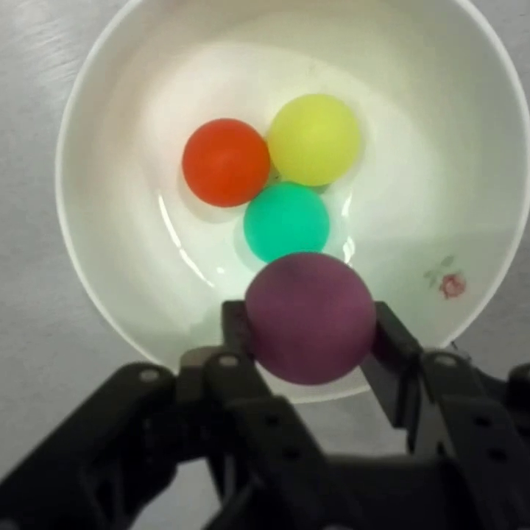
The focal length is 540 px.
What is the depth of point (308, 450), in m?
0.090
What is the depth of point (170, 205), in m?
0.266
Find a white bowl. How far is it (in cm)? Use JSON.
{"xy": [428, 147], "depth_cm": 24.0}
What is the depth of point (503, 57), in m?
0.184
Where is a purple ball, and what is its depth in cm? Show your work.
Location: (310, 319)
Opposite edges: (301, 253), (322, 384)
Span in pixels = √((322 − 301)² + (384 − 253)²) = 133 px
Actual span ≈ 4.0 cm
Distance from the camera = focal length × actual span ÷ span in pixels = 540 × 4.0 ÷ 133 = 16.2 cm
